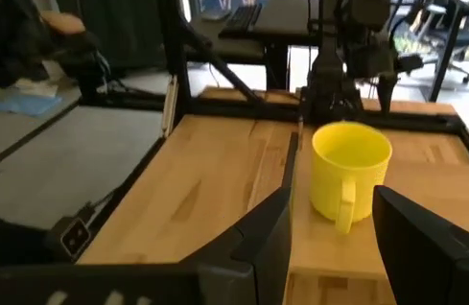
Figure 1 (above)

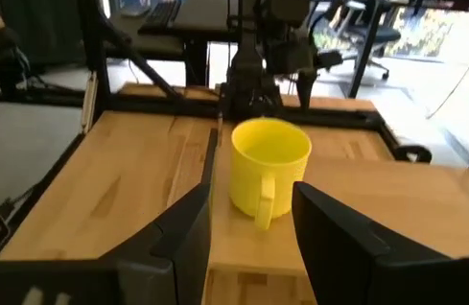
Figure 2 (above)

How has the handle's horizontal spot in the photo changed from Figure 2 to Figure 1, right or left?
Right

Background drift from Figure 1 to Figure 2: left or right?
Left

